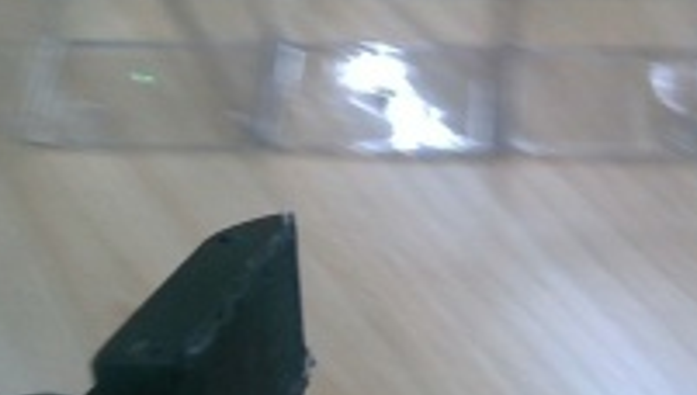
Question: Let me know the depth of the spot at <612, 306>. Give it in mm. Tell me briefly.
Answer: Approximately 214 millimetres.

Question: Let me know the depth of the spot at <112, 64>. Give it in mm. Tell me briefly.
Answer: Approximately 282 millimetres.

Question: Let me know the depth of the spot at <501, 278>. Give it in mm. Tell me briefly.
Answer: Approximately 223 millimetres.

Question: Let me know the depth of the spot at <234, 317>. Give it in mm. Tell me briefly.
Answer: Approximately 80 millimetres.

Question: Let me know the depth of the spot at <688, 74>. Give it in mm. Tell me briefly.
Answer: Approximately 244 millimetres.

